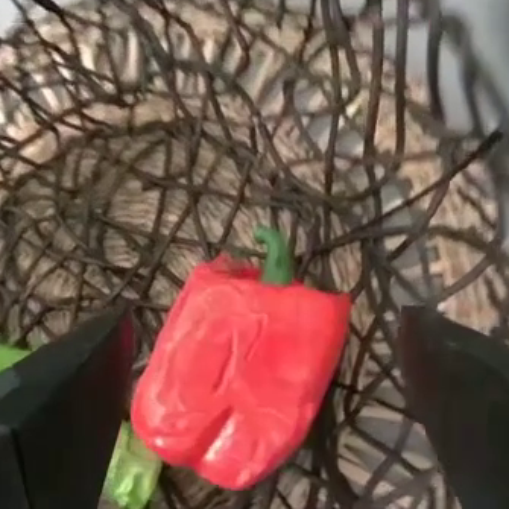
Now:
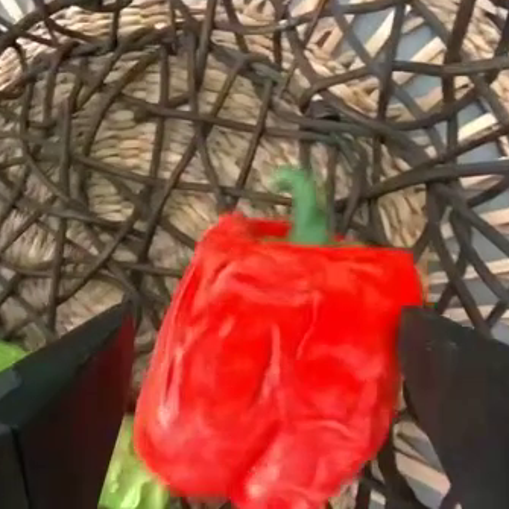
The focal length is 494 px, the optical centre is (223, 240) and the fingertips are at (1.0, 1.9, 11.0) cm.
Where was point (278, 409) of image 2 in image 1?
[233, 397]
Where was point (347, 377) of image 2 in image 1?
[282, 378]
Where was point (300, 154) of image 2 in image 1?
[270, 217]
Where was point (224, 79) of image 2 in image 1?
[212, 159]
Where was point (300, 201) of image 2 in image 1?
[269, 253]
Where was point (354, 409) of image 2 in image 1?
[287, 401]
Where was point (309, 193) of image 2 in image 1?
[276, 247]
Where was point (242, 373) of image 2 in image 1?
[209, 373]
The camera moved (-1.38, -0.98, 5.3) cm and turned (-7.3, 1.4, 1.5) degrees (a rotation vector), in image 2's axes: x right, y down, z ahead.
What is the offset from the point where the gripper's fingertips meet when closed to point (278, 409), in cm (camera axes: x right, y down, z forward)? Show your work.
Match in image 1: (233, 397)
Lens distortion: small
Corrected for the turn = (233, 397) rotated by (7.3, -1.4, -1.5) degrees = (224, 330)
Parallax in y = 330 - 409 = -79 px
Pixels from centre = 330 - 240 = 90 px
Depth = (focal length · move down - pixels from centre · move ahead) / parallax = (494 · (-0.98) - 90 · 5.3) / (-79) = (-484.12 - 477) / (-79) = -961.12 / (-79) = 12.2 cm
Right of the camera = (x - centre x) · depth / focal length = (278 - 223) · 12.2 / 494 = 1.4 cm
Down from the camera = (y - centre y) · depth / focal length = (409 - 240) · 12.2 / 494 = 4.2 cm
Offset = (right, down, depth) - fingertips = (1.4, 4.2, 12.2) - (1.0, 1.9, 11.0) = (0.4, 2.3, 1.2) cm
Between the fingers? no
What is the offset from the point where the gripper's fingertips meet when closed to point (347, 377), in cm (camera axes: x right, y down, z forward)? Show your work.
Match in image 1: (282, 378)
Lens distortion: small
Corrected for the turn = (282, 378) rotated by (7.3, -1.4, -1.5) degrees = (271, 310)
Parallax in x = 271 - 347 = -76 px
Pixels from centre = 271 - 223 = 48 px
Depth = (focal length · move right - pixels from centre · move ahead) / parallax = (494 · (-1.38) - 48 · 5.3) / (-76) = (-681.72 - 254.4) / (-76) = -936.12 / (-76) = 12.3 cm
Right of the camera = (x - centre x) · depth / focal length = (347 - 223) · 12.3 / 494 = 3.1 cm
Down from the camera = (y - centre y) · depth / focal length = (377 - 240) · 12.3 / 494 = 3.4 cm
Offset = (right, down, depth) - fingertips = (3.1, 3.4, 12.3) - (1.0, 1.9, 11.0) = (2.1, 1.5, 1.3) cm
Between the fingers? no
